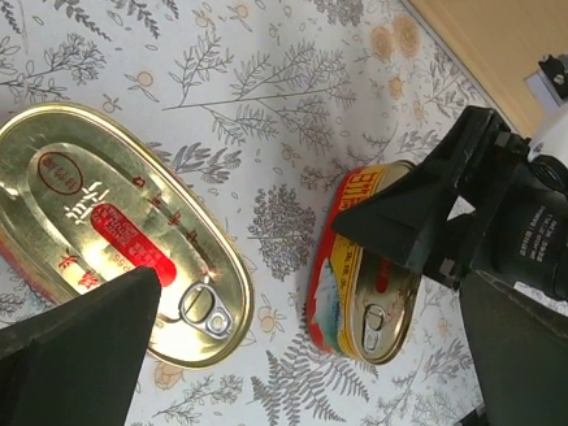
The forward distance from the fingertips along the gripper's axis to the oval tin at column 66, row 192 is 58 mm.
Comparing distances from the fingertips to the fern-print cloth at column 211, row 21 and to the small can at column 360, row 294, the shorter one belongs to the small can.
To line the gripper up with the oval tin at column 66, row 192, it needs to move 99 mm to the left.
